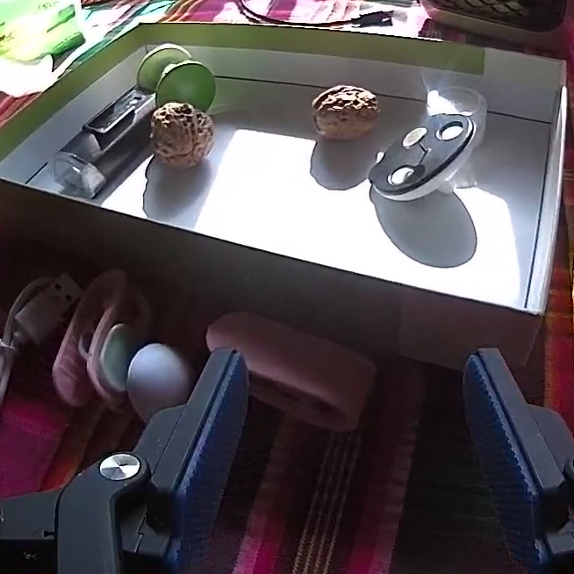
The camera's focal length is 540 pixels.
Input: Panning which way, left or right, would carry the black round disc-shaped gadget at <415, 165> out of view before it ever reaches the centre?
Output: Left
Input: If each half of the frame held a separate inventory, which half's inventory, left or right, would be missing the black round disc-shaped gadget at <415, 165>?
Output: Left
